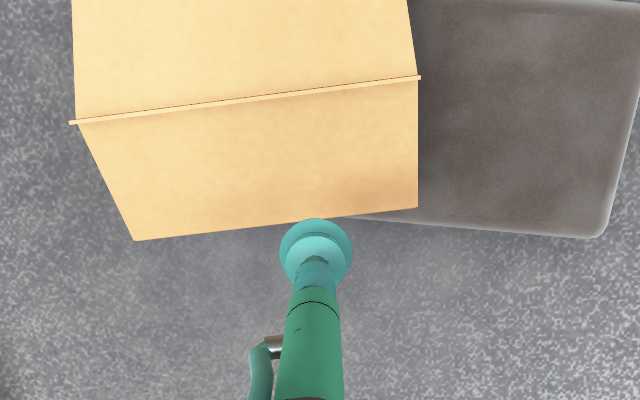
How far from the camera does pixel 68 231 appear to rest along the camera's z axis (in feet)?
1.353

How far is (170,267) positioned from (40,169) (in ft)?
0.410

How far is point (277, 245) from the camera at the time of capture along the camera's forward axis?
414 millimetres

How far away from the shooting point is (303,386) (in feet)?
0.399

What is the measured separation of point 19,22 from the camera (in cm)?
37.1

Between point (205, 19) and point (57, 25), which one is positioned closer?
point (205, 19)

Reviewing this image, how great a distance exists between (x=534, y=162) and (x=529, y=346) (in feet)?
0.553

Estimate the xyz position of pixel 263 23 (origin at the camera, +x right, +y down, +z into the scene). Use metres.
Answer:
(-0.030, -0.092, 0.269)

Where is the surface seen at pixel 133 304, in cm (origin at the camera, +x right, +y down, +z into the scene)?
(-15.5, 8.7, 42.9)

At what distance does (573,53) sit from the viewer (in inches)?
13.56

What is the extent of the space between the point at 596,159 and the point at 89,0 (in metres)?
0.340

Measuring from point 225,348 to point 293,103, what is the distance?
0.256 metres

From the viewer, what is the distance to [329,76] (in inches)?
10.33

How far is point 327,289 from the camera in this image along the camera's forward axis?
7.05 inches

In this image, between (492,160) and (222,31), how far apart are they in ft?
0.676

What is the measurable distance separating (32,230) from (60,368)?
0.413ft

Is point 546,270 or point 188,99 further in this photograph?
point 546,270

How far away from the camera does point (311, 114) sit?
0.888 ft

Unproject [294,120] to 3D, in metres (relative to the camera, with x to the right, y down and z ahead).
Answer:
(-0.014, -0.042, 0.272)

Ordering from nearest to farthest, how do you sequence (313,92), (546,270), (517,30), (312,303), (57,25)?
(312,303)
(313,92)
(517,30)
(57,25)
(546,270)

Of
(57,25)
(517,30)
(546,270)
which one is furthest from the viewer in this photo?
(546,270)

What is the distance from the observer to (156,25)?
27.3 centimetres

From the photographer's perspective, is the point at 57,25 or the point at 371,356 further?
the point at 371,356
